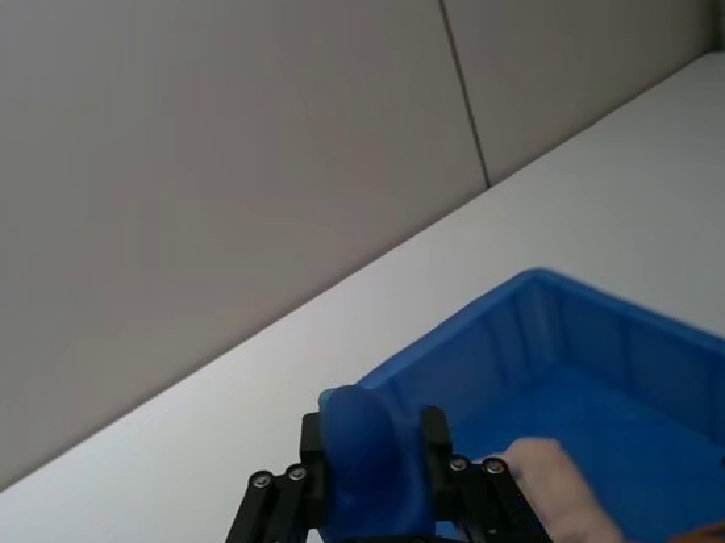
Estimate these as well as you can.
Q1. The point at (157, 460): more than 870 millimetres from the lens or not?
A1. No

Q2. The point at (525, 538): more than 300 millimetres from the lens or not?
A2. No

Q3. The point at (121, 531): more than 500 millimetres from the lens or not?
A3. No

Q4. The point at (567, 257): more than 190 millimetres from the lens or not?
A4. Yes

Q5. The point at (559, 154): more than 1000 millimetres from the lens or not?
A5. No

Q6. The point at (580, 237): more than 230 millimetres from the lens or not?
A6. Yes

